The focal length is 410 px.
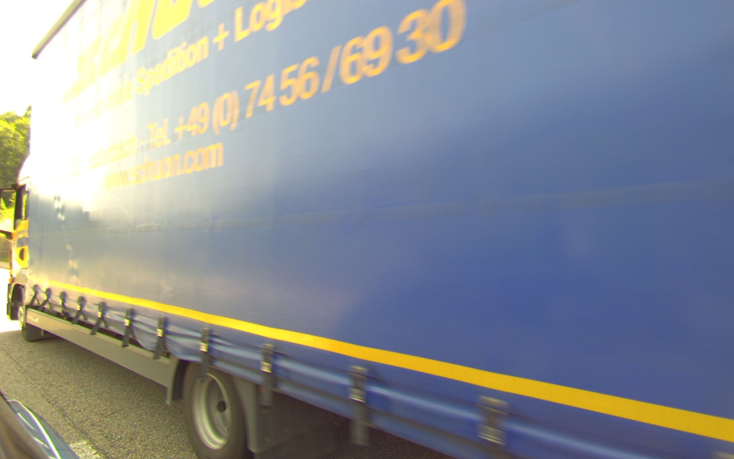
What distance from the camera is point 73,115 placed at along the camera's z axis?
407 centimetres

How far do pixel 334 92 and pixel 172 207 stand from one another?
5.53 ft

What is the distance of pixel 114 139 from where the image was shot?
3.39 m

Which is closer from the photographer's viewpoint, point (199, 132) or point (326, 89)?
point (326, 89)

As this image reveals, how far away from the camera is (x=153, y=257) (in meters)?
2.85

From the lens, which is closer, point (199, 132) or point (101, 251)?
point (199, 132)

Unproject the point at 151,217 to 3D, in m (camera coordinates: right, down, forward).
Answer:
(-1.53, -0.08, 2.88)

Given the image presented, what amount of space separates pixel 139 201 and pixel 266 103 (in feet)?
5.61

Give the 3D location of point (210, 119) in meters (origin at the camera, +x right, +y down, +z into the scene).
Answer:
(-0.94, -0.64, 2.44)

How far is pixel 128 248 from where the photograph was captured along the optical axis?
3.08m

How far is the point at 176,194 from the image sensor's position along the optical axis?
2.69m

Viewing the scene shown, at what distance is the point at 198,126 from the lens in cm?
253

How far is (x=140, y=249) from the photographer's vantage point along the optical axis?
9.70 feet

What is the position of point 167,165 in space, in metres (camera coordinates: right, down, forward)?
(-1.37, -0.42, 2.79)

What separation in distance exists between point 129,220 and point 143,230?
0.25m

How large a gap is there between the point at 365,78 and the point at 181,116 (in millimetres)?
1714

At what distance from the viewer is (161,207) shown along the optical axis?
2822 millimetres

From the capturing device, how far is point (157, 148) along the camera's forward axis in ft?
9.40

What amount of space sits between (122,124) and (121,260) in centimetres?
105

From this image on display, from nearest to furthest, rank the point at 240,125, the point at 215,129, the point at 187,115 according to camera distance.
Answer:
the point at 240,125 → the point at 215,129 → the point at 187,115

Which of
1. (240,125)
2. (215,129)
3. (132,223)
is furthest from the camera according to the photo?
(132,223)

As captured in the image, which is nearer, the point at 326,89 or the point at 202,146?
the point at 326,89

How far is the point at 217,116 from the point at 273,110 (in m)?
0.46
